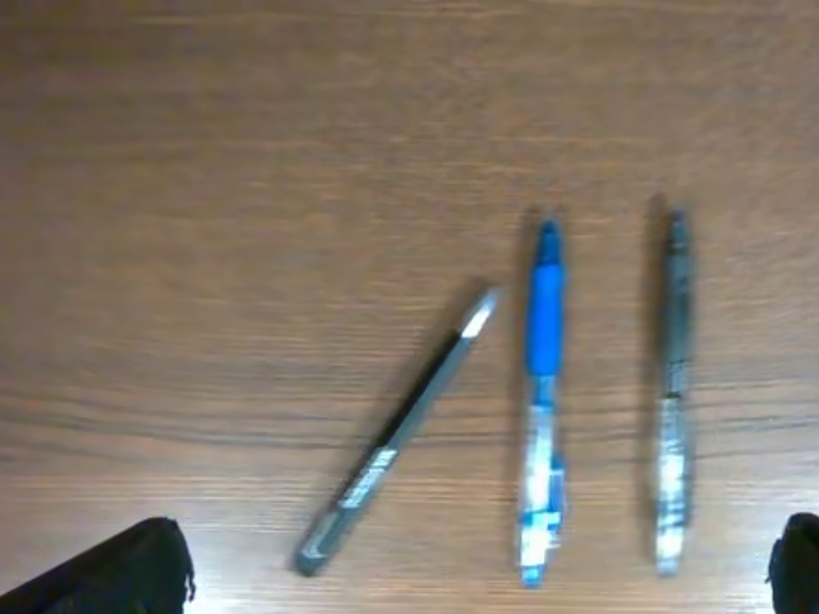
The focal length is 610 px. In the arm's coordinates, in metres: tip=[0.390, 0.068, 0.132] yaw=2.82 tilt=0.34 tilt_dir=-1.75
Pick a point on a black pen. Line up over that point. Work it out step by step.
Black pen: pixel (316, 550)
Where the gripper would land: (504, 379)
Gap right in the image ≈ -0.075 m
Gap up in the image ≈ -0.071 m
Image right, in the arm's axes = (cos(yaw), sin(yaw)) = (cos(2.82), sin(2.82)) = (-0.949, 0.316)
Image up, in the arm's axes = (-sin(yaw), cos(yaw)) = (-0.316, -0.949)
Move = gap right · image right + gap up · image up = -0.075 · (-0.949, 0.316) + (-0.071) · (-0.316, -0.949) = (0.094, 0.044) m
Target = tip + move = (0.390, 0.068) + (0.094, 0.044) = (0.484, 0.112) m
Distance to move = √(0.094² + 0.044²) = 0.104 m
Lined up before the move (within 0.02 m)? 0.104 ≥ 0.02, so no
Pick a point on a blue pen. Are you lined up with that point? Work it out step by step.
Blue pen: pixel (539, 522)
Where the gripper would land: (504, 379)
Gap right in the image ≈ 0.015 m
Gap up in the image ≈ -0.056 m
Image right, in the arm's axes = (cos(yaw), sin(yaw)) = (cos(2.82), sin(2.82)) = (-0.949, 0.316)
Image up, in the arm's axes = (-sin(yaw), cos(yaw)) = (-0.316, -0.949)
Move = gap right · image right + gap up · image up = 0.015 · (-0.949, 0.316) + (-0.056) · (-0.316, -0.949) = (0.003, 0.058) m
Target = tip + move = (0.390, 0.068) + (0.003, 0.058) = (0.393, 0.126) m
Distance to move = √(0.003² + 0.058²) = 0.058 m
Lined up (within 0.02 m)? 0.058 ≥ 0.02, so no
